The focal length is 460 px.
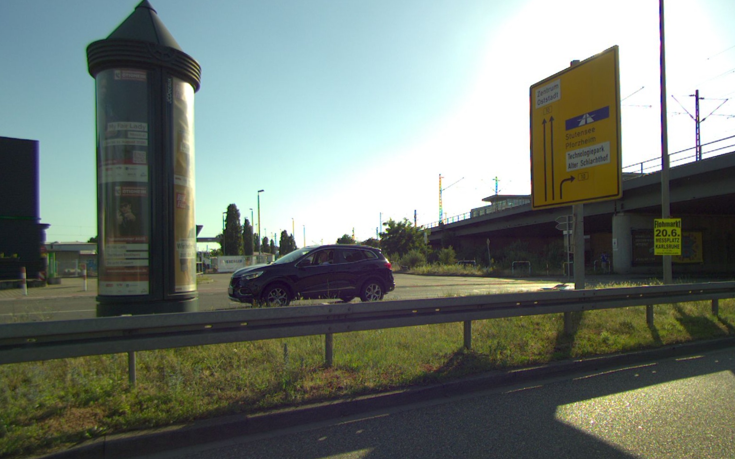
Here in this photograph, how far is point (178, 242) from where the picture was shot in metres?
7.72

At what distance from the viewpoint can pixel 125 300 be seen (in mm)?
7192

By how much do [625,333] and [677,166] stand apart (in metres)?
27.3

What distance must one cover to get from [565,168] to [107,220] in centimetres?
912

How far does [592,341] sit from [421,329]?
7.88ft

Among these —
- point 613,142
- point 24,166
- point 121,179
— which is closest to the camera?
point 121,179

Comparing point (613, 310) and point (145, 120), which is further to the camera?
point (613, 310)

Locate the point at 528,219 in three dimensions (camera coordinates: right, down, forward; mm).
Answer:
(18289, -1057, 51575)

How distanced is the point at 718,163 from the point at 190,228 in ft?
96.3

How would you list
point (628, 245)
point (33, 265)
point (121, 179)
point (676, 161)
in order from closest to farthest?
1. point (121, 179)
2. point (33, 265)
3. point (676, 161)
4. point (628, 245)

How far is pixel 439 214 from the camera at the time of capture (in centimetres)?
7817

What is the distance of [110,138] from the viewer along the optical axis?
24.1ft

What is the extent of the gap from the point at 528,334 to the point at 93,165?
722 cm

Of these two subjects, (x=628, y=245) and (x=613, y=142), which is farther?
(x=628, y=245)

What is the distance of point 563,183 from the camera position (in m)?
10.4

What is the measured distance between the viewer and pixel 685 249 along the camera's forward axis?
3760 cm

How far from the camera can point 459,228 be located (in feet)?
247

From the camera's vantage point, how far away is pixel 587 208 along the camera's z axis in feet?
135

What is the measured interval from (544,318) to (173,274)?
635cm

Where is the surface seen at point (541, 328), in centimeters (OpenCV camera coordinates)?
(274, 150, 707)

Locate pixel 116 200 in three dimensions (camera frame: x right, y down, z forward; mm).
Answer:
(-3843, -424, 7272)

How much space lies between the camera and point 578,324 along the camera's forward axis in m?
7.62
